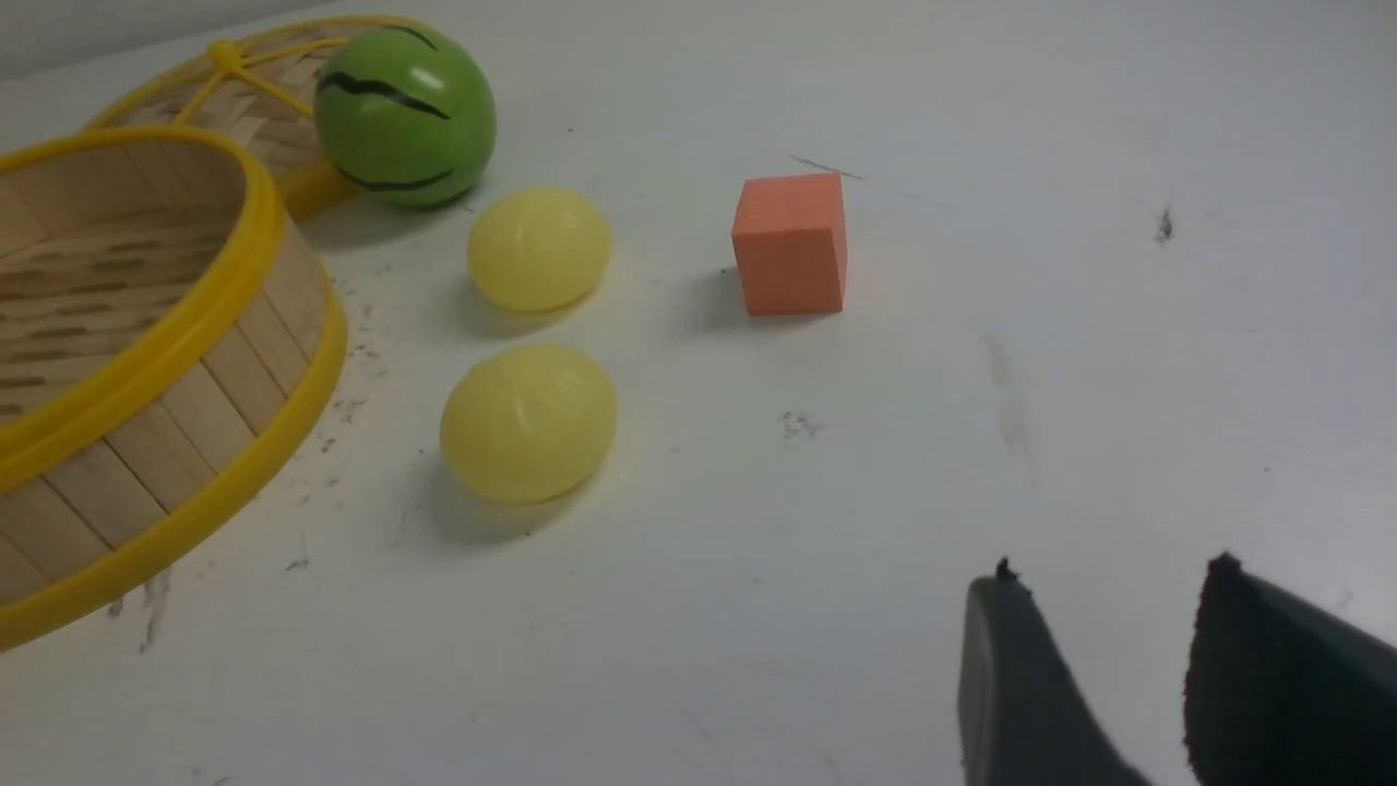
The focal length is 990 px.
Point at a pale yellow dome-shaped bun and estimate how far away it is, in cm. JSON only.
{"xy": [530, 405], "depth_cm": 29.0}
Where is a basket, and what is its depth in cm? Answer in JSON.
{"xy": [171, 318], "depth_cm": 30.4}
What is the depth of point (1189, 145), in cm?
38.1
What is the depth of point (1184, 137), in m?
0.385
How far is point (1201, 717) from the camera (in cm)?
10.8
